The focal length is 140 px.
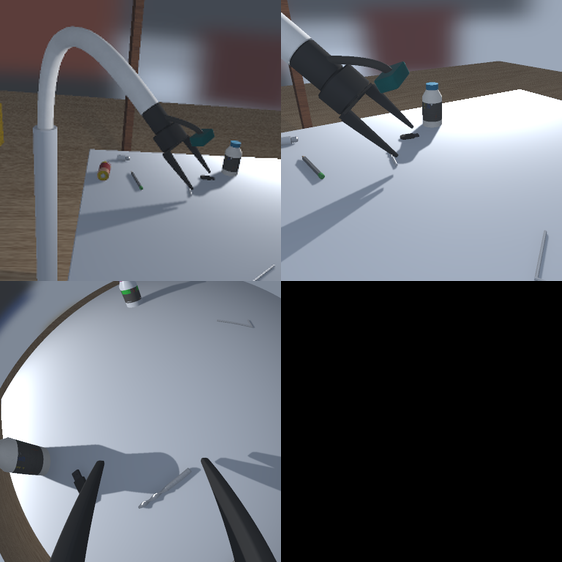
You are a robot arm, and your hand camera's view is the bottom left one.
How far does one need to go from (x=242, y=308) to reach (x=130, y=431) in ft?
1.26

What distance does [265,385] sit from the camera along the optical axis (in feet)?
0.43

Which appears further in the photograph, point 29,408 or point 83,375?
point 29,408

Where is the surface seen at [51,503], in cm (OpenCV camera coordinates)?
(-14.2, 13.0, 16.1)

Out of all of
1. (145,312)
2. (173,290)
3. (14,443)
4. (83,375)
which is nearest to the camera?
(14,443)

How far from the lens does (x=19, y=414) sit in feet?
0.85

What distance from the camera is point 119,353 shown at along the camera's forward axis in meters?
0.22

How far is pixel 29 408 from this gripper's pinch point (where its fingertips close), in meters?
0.31

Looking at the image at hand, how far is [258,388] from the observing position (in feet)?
0.44

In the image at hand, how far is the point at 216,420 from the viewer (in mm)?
141

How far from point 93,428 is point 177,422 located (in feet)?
0.36

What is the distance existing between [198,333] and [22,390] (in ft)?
1.49

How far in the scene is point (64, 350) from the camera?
28.2 centimetres

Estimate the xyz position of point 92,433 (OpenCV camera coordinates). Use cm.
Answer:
(-6.4, 1.6, 17.8)

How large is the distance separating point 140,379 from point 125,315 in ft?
0.71

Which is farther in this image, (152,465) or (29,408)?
(29,408)

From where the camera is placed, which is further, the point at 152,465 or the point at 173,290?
the point at 173,290

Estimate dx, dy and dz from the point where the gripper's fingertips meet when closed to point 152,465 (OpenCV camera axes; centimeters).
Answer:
(0.1, 1.4, 3.8)

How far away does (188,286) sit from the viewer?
268mm

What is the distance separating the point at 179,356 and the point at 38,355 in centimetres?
45.3

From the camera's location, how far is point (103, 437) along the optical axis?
172 mm

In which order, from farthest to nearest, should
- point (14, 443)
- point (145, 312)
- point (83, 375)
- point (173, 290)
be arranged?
point (173, 290) → point (145, 312) → point (83, 375) → point (14, 443)

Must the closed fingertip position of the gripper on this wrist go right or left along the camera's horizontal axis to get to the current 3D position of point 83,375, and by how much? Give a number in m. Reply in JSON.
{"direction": "left", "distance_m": 0.112}

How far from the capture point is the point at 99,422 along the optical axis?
0.18m

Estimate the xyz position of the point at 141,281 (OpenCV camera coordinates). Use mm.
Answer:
(5, -567, 359)

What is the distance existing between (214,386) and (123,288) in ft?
1.01
